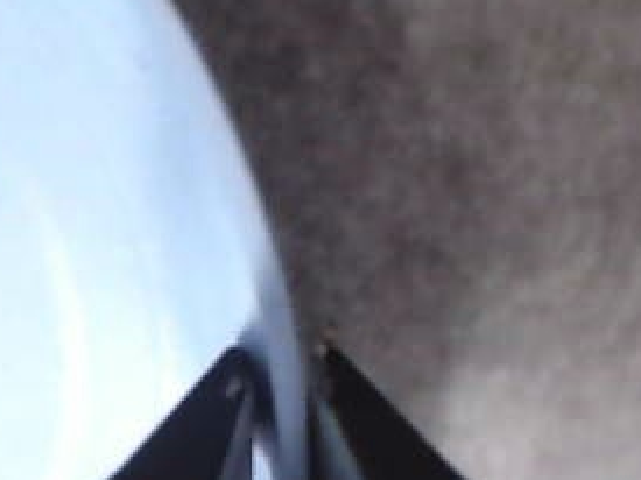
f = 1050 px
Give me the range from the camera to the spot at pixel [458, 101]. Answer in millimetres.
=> Close to 125 mm.
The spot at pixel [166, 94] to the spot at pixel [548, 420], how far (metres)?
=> The distance is about 0.063 m.
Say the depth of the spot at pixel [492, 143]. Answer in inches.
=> Maybe 4.9 in.
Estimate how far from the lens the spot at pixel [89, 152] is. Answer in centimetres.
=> I'd estimate 14.0 cm.
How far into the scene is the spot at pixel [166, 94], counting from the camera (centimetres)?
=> Roughly 13.2 cm.
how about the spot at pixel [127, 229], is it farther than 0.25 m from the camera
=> no
